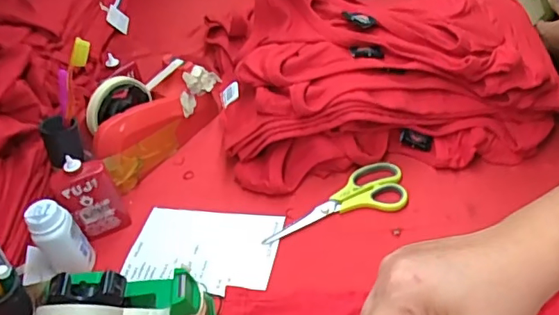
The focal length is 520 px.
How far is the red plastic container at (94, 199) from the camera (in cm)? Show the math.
Endpoints: (63, 167), (100, 236)
Real span ≈ 8.8 cm
Span in the image = √((100 − 63)² + (236 − 167)²) = 78 px
Distance from the camera = focal length × real span ÷ span in the image = 520 × 8.8 ÷ 78 = 58.7 cm
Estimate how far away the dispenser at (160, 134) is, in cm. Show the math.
Endpoints: (94, 155), (201, 65)
Real span ≈ 18.4 cm
Span in the image = √((201 − 94)² + (155 − 65)²) = 140 px
Distance from the camera = focal length × real span ÷ span in the image = 520 × 18.4 ÷ 140 = 68.3 cm
